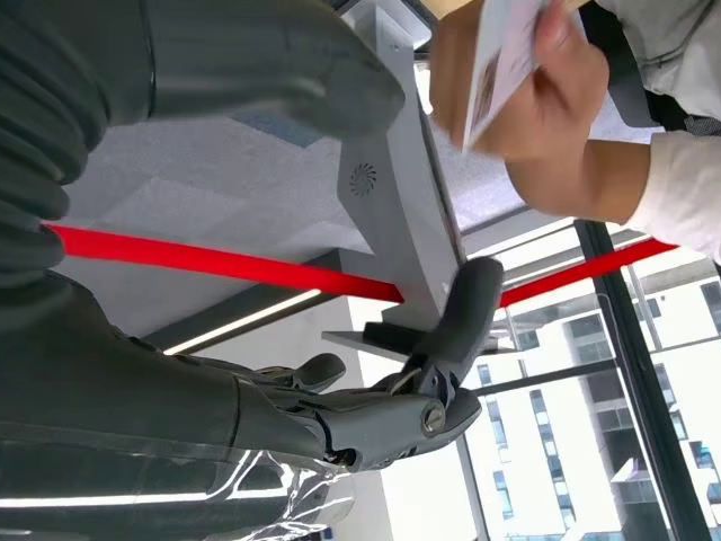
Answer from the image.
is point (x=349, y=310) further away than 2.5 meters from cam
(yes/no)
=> yes
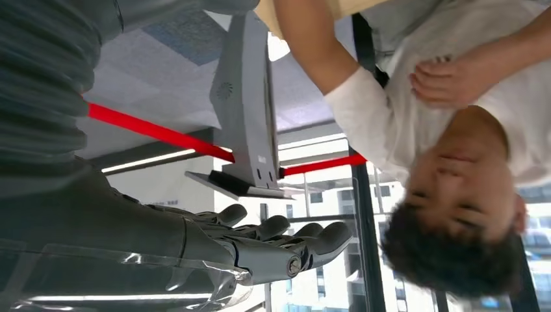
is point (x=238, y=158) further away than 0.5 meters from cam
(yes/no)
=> yes
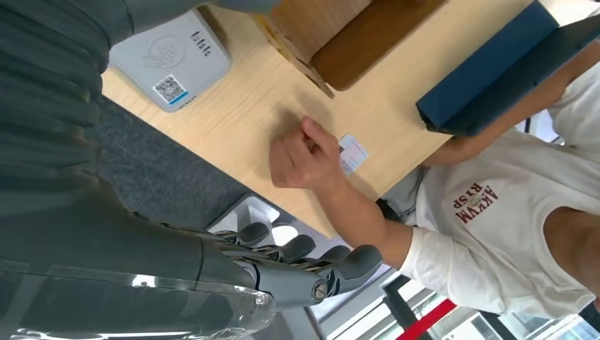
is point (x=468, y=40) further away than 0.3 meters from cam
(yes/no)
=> yes
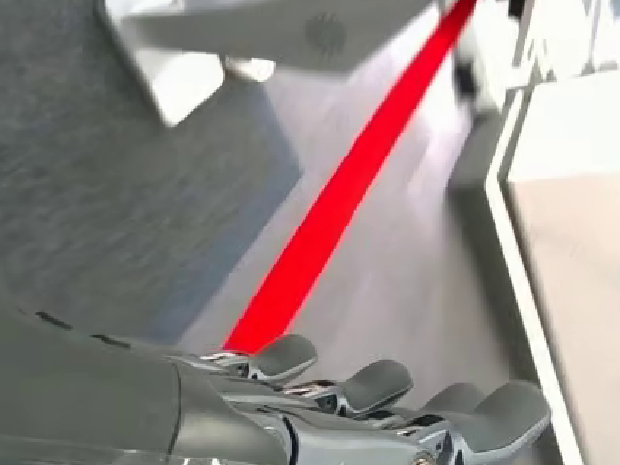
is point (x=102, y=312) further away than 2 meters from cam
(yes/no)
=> no
